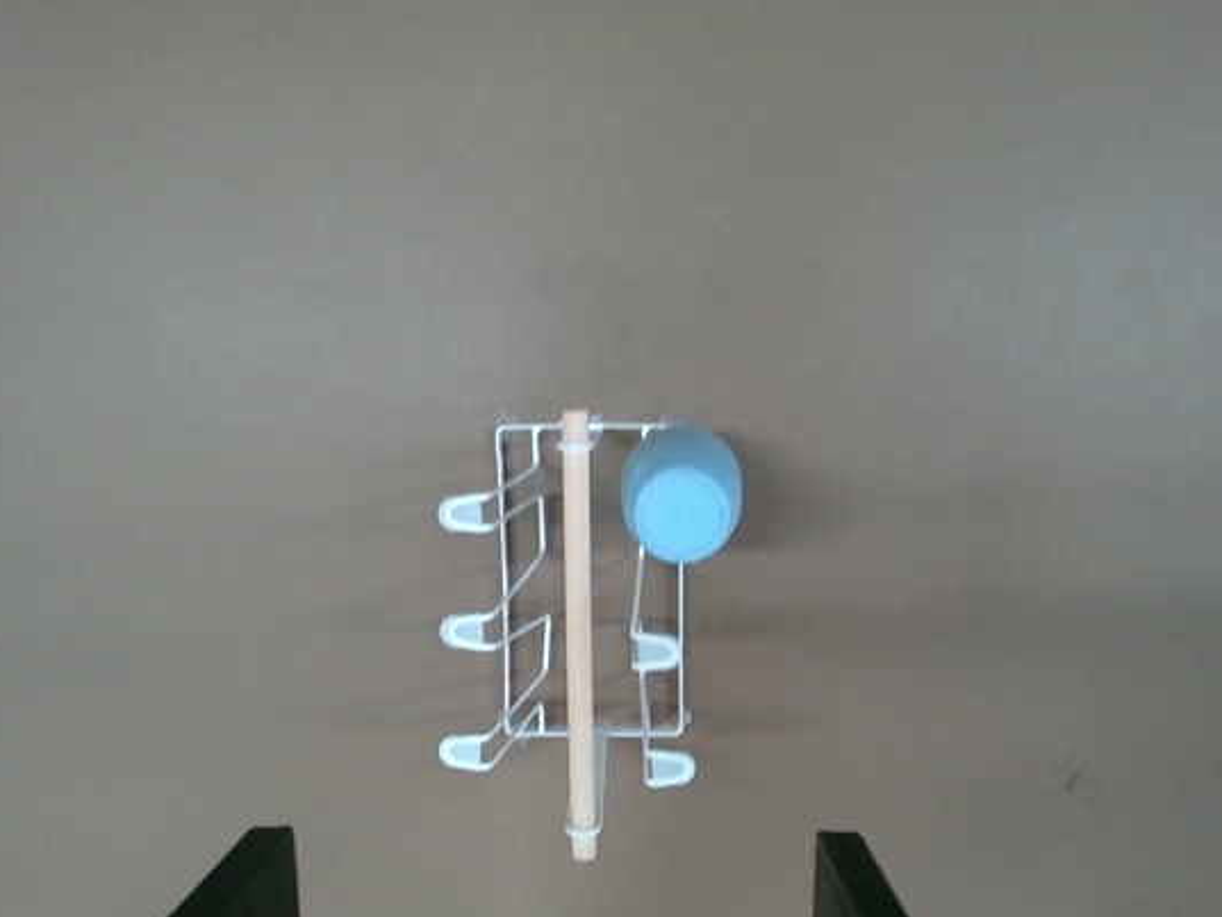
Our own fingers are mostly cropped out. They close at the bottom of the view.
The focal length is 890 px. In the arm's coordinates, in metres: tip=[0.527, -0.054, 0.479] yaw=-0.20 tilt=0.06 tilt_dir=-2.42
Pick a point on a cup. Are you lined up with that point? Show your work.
Cup: at (681, 492)
Going straight down, the gripper lands at: (620, 546)
Gap right in the picture ≈ 0.037 m
Gap up in the picture ≈ 0.050 m
Picture right, in the arm's axes = (cos(yaw), sin(yaw)) = (cos(-0.20), sin(-0.20)) = (0.980, -0.199)
Picture up, in the arm's axes = (-sin(yaw), cos(yaw)) = (0.199, 0.980)
Move = gap right · picture right + gap up · picture up = 0.037 · (0.980, -0.199) + 0.050 · (0.199, 0.980) = (0.046, 0.042) m
Target = tip + move = (0.527, -0.054) + (0.046, 0.042) = (0.573, -0.012) m
Distance to move = √(0.046² + 0.042²) = 0.062 m
Lined up (within 0.02 m)? 0.062 ≥ 0.02, so no
